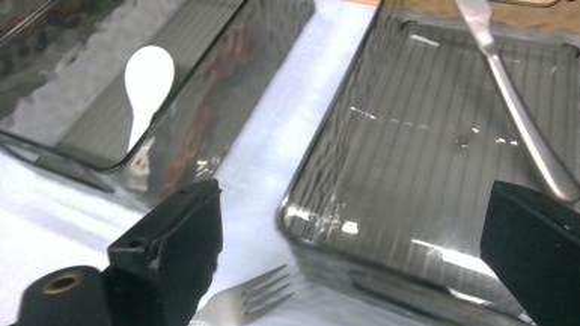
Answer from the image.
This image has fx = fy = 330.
how wide would u say the metal fork at (244, 301) is
Use centimetres. 2.3
Tell me how long the metal fork at (244, 301) is, end to end. Use centimetres. 6.0
Which is at a greater distance from the camera, the knife at (518, 113) or the white spoon at (146, 80)? white spoon
